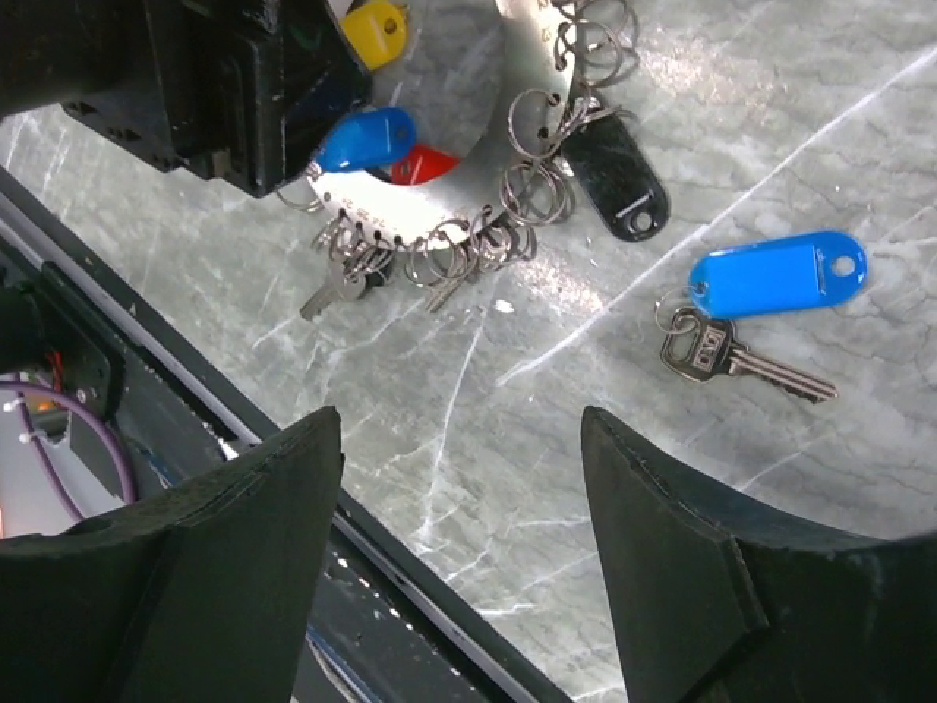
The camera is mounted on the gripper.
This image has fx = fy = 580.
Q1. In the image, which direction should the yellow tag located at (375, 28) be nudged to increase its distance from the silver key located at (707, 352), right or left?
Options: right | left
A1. left

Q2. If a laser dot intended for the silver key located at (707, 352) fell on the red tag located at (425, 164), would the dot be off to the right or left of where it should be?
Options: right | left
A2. left

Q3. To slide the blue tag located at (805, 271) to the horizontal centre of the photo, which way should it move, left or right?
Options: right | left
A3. left

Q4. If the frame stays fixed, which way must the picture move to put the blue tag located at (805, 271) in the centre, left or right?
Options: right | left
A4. left

